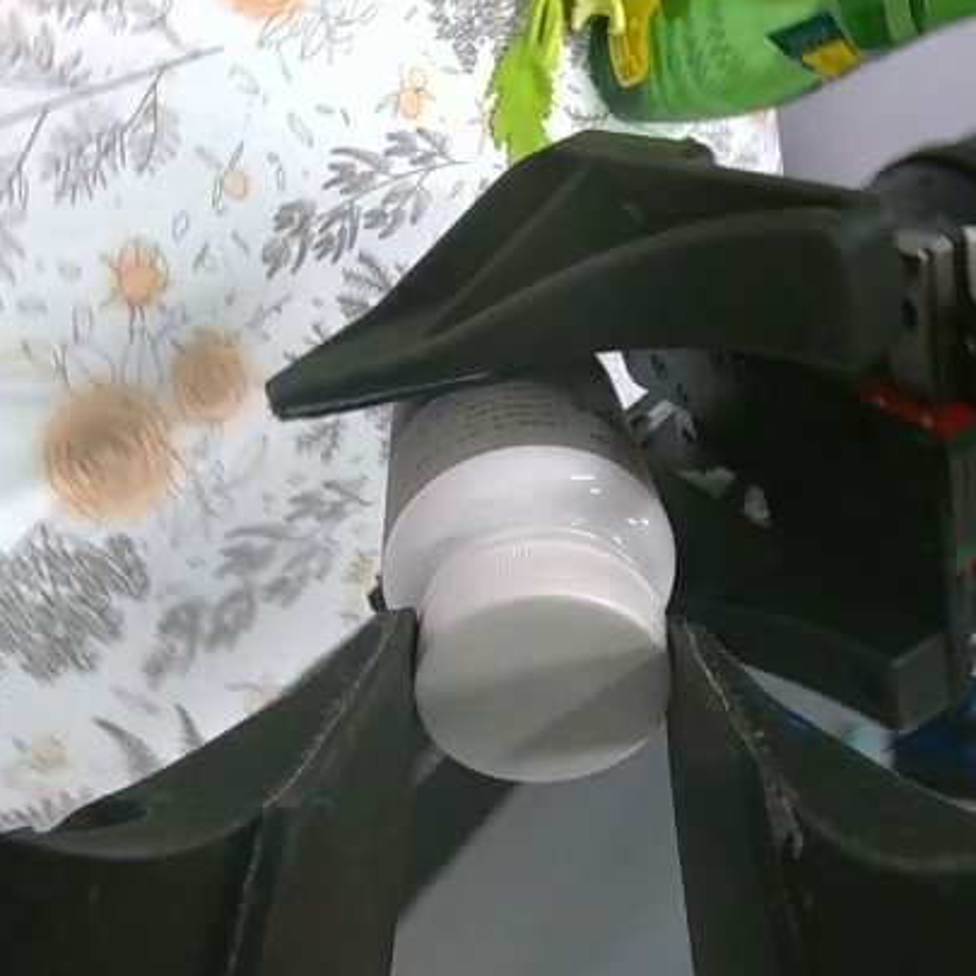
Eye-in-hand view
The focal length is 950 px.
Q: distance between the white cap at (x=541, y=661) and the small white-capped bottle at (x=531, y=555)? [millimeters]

15mm

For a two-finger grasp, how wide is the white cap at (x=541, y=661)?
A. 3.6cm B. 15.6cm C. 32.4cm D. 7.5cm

A. 3.6cm

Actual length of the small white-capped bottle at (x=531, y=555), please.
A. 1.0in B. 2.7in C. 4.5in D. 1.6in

B. 2.7in

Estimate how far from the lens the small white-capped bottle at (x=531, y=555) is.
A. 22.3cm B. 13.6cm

B. 13.6cm

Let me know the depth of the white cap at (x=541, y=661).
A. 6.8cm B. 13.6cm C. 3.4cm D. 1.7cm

B. 13.6cm

